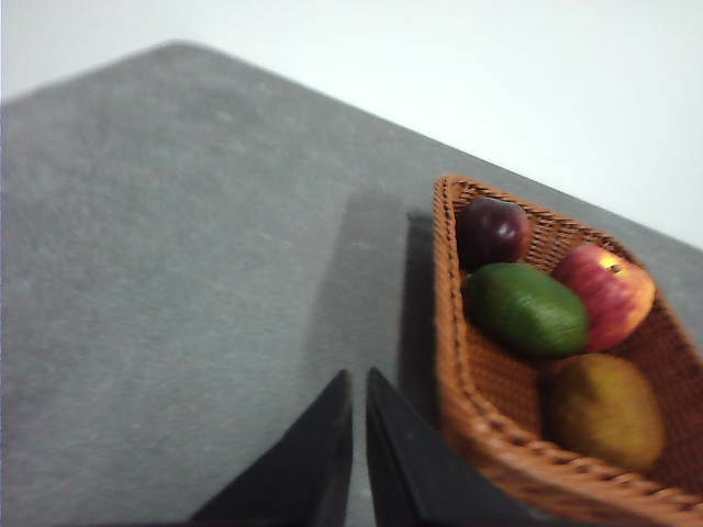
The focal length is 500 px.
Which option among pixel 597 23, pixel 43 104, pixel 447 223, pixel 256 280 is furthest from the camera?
pixel 597 23

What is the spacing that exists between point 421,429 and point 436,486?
0.018m

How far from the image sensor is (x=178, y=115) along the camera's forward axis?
479 mm

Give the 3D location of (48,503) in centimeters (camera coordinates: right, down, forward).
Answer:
(-11.5, 8.9, 18.5)

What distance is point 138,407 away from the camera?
228 millimetres

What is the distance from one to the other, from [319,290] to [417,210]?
0.201 metres

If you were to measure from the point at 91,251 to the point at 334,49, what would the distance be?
1.589ft

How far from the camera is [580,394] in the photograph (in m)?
0.277

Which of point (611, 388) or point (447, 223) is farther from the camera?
point (447, 223)

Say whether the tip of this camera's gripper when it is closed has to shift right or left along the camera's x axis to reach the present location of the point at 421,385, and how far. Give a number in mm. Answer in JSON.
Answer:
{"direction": "right", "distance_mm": 37}

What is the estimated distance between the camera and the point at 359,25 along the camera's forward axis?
649mm

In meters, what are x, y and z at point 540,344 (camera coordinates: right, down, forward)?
(0.118, 0.052, 0.326)

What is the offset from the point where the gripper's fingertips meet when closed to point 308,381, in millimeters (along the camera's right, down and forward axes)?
(-30, 36, 154)

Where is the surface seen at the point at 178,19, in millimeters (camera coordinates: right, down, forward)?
(-240, -325, 665)

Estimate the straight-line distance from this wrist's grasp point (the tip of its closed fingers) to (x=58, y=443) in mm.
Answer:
153

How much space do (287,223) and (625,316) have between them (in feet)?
0.846

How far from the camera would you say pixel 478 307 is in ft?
1.142

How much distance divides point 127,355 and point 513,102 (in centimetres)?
60.6

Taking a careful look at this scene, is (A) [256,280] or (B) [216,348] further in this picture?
(A) [256,280]

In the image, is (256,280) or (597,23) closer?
(256,280)

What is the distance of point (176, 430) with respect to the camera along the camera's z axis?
0.742 feet

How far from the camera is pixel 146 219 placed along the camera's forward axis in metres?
0.338

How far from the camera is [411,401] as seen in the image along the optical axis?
29.3cm

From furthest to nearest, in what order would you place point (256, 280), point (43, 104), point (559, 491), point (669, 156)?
point (669, 156)
point (43, 104)
point (256, 280)
point (559, 491)

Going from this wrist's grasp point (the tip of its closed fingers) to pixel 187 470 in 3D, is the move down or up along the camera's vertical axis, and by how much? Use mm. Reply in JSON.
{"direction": "down", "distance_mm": 58}

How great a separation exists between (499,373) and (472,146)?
0.472 meters

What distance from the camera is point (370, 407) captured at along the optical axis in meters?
0.104
